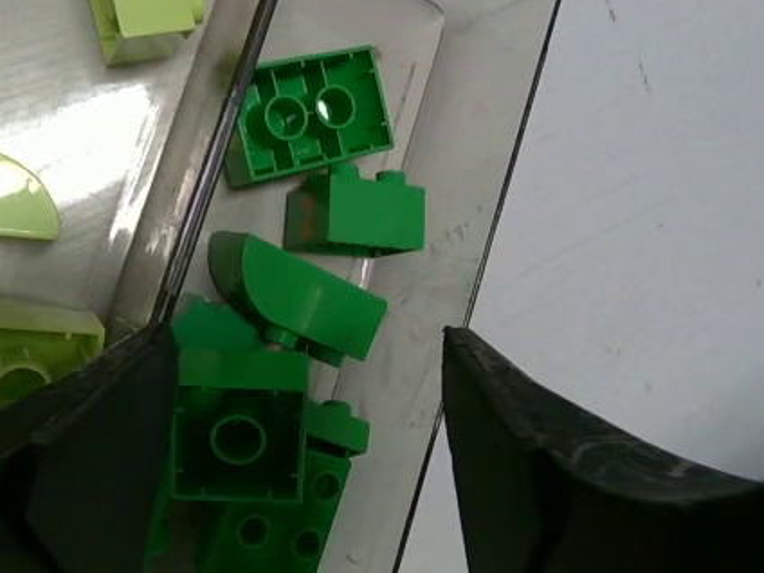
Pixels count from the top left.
The square green lego near (240, 409) is positioned to the gripper's left.
With respect to the fingers, the stray green brick near (260, 554) is located on the left.
Distance from the claw tips to the dark green lego near (316, 107) is estimated at 8.4 centimetres.
